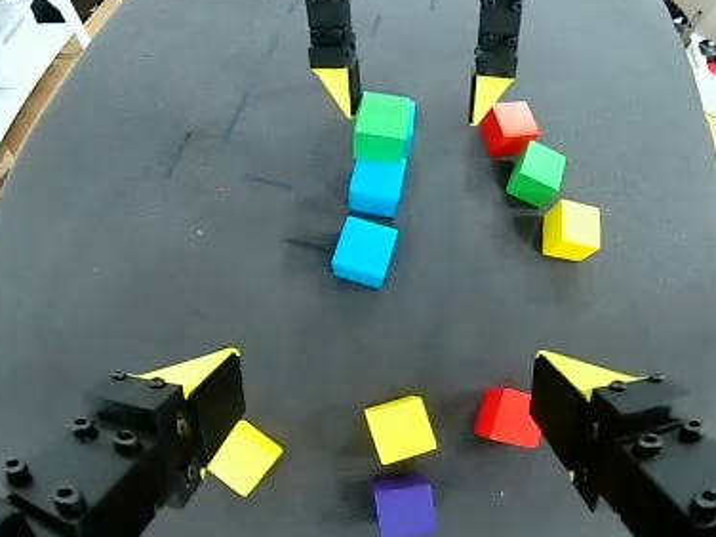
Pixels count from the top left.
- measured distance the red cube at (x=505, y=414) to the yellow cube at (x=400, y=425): 6 centimeters
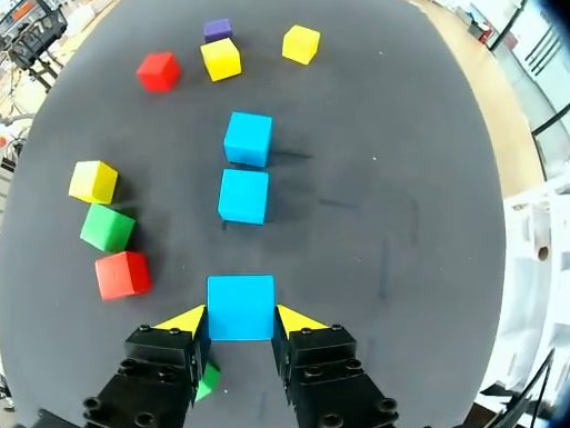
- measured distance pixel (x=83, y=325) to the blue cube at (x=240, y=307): 17 centimeters
